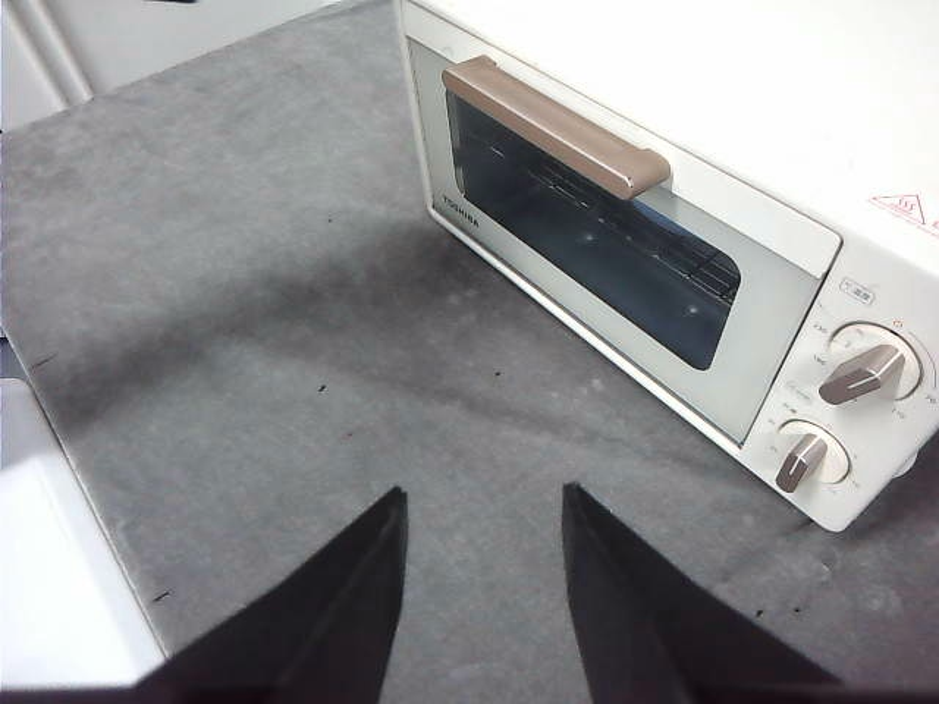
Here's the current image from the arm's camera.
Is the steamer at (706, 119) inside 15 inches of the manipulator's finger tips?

Yes.

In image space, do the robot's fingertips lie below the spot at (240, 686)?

No.

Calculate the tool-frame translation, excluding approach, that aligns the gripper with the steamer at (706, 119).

3.8 inches right and 2.4 inches up.

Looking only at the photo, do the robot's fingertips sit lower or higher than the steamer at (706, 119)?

Lower.

